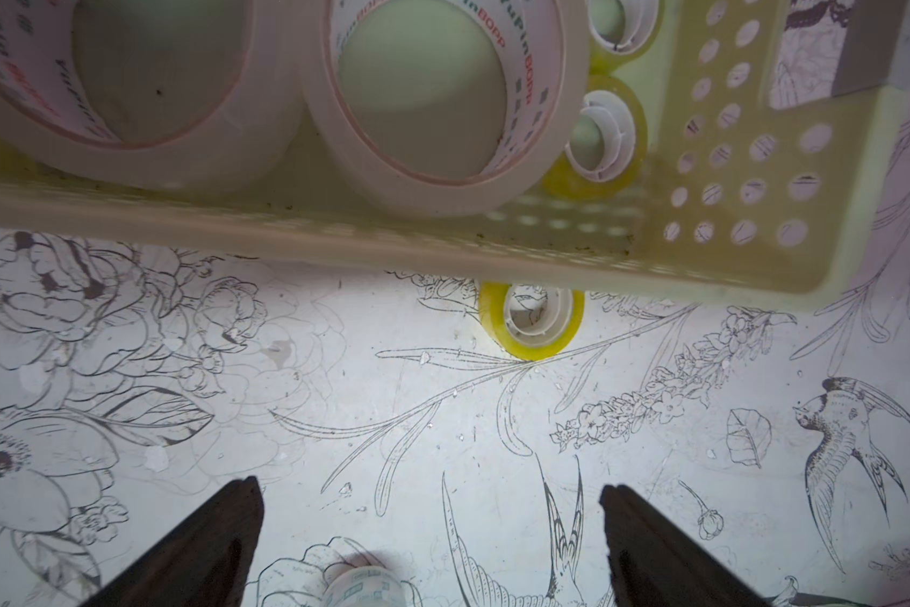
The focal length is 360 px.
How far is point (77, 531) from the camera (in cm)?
16.3
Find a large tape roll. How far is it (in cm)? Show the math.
Location: (531, 16)
Opposite edges: (306, 99), (580, 99)
Apparent span = 580 − 306 = 274 px
True span ≈ 9.1 cm
Distance from the camera = focal length × true span ÷ apparent span = 360 × 9.1 ÷ 274 = 12.0 cm
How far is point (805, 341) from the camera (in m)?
0.227
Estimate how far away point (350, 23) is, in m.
0.143
